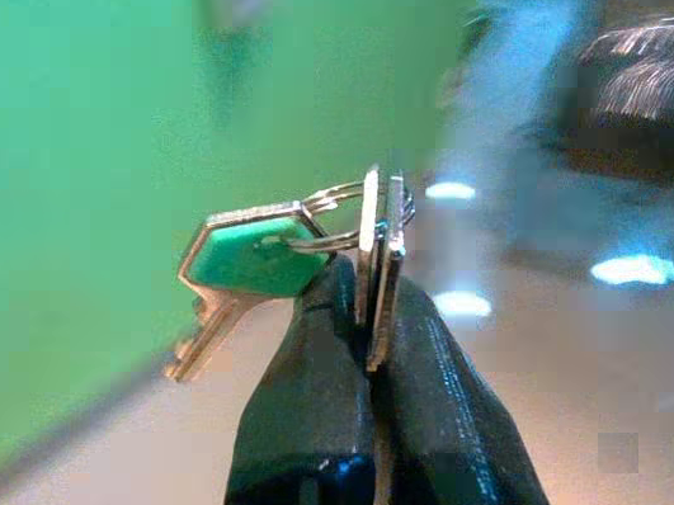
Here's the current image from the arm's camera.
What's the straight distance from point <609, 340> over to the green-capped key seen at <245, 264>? 73.6 centimeters
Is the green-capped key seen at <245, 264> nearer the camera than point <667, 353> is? yes
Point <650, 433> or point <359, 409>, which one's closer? point <359, 409>
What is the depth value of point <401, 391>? 6.6 centimeters
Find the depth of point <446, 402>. 6.3 centimeters
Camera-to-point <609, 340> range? 70.6 centimeters
